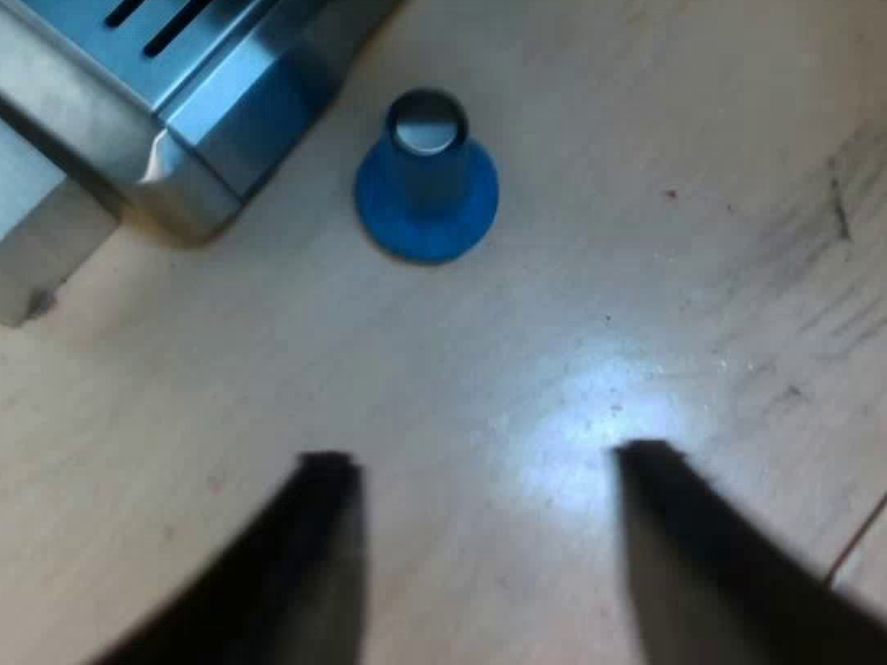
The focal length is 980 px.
The width of the blue tamper is five centimetres.
The distance from the camera to the blue tamper is thirty centimetres.
